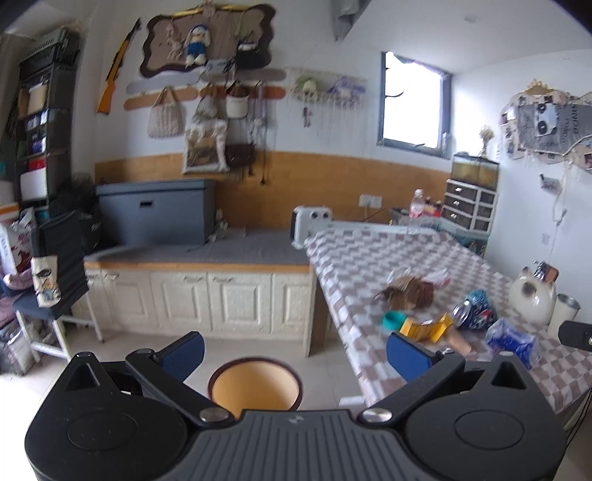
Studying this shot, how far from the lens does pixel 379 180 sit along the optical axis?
1.863 meters

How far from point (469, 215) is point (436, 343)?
53.37 inches

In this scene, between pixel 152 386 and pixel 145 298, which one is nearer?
pixel 152 386

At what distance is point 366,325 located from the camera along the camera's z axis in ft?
1.740

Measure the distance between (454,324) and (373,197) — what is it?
153.3 centimetres

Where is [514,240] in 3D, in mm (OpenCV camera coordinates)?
(1312, -180, 1270)

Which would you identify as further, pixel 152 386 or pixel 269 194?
pixel 269 194

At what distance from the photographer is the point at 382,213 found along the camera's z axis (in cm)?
194.6

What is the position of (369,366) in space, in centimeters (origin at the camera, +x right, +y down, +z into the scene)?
(12.0, 15.6, 42.0)

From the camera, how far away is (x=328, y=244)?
994mm

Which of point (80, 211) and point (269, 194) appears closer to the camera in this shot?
point (80, 211)

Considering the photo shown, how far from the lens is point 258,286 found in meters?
1.470

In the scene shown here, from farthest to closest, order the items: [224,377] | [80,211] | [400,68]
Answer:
[400,68] → [80,211] → [224,377]

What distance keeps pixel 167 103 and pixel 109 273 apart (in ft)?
3.898

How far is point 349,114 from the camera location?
1.668 metres

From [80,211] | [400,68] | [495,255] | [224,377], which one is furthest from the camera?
[400,68]

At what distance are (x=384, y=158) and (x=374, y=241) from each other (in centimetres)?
107.5

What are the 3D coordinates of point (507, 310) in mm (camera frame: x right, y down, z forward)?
(581, 112, 590)

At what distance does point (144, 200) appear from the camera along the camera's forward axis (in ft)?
4.628

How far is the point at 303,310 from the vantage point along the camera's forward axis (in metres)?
1.555

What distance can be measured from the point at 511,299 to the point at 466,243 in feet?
3.403

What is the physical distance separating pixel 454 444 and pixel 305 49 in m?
2.096

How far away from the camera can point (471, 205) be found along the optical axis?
142.0cm
